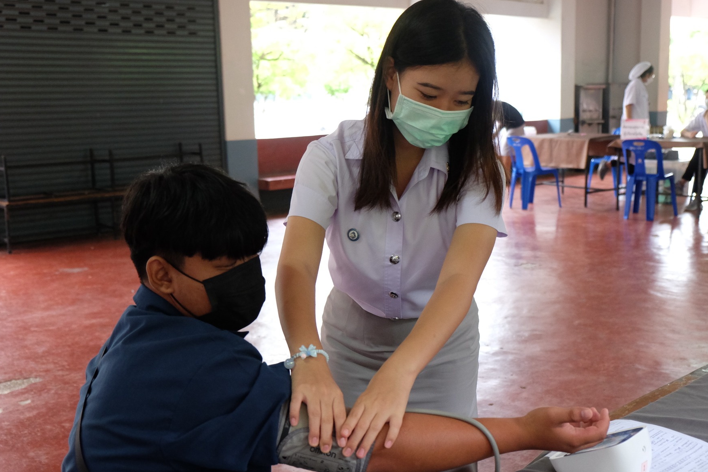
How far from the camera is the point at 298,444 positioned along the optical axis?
2.99ft

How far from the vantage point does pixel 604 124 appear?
10.9 meters

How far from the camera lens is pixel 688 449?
1.12 meters

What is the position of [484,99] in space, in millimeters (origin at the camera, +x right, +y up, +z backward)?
(239, 249, -1284)

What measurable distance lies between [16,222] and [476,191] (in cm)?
575

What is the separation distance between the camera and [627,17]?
10852mm

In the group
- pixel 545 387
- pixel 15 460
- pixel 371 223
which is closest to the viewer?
pixel 371 223

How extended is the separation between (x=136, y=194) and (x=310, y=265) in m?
0.41

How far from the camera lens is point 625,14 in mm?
10868

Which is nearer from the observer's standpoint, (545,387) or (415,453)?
(415,453)

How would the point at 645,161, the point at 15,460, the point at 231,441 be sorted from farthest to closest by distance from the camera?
the point at 645,161, the point at 15,460, the point at 231,441

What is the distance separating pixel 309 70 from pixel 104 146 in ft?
29.6

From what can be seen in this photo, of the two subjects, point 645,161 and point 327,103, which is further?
point 327,103

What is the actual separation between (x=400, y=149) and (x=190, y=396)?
0.74 meters

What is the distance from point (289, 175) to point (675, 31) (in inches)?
645

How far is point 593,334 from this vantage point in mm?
3458

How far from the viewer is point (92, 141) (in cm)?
641

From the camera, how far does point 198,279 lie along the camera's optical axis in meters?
0.93

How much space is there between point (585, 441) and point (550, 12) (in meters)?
10.3

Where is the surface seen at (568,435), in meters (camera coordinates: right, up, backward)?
(0.32, -0.30, -1.03)

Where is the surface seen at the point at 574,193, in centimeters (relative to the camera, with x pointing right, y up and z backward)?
(268, 51, -851)

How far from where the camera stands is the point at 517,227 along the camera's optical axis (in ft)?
20.9

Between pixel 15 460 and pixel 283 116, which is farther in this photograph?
pixel 283 116
